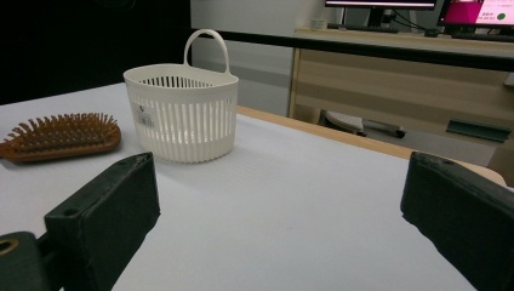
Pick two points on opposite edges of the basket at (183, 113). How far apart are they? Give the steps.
True span ≈ 13.6 cm
Opposite edges: (133, 113), (237, 86)
Span in pixels = √((237 - 133)² + (113 - 86)²) = 107 px
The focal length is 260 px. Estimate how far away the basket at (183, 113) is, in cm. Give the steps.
Distance from the camera = focal length × true span / span in pixels = 260 × 13.6 / 107 = 33.0 cm
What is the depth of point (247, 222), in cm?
24.8
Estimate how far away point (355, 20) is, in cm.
199.6
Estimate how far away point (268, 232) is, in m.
0.24
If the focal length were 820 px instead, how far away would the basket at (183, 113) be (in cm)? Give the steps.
Distance from the camera = focal length × true span / span in pixels = 820 × 13.6 / 107 = 104.2 cm
